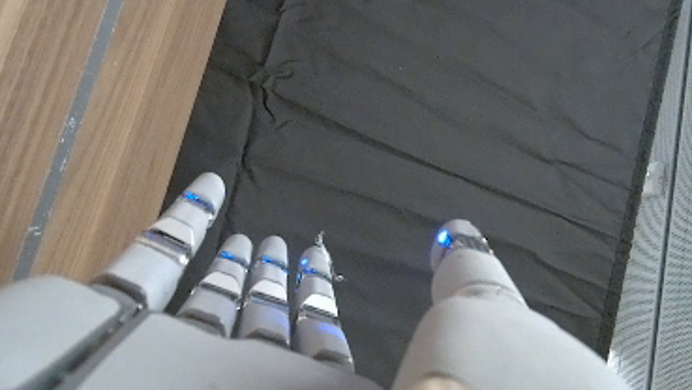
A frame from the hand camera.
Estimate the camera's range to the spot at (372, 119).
Approximately 29 inches.

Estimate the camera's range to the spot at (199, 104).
Approximately 25 inches.

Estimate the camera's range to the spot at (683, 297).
Approximately 57 inches.

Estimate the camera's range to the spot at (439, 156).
Approximately 30 inches.

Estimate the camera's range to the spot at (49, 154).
Approximately 9 inches.

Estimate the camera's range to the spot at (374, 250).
Approximately 27 inches.

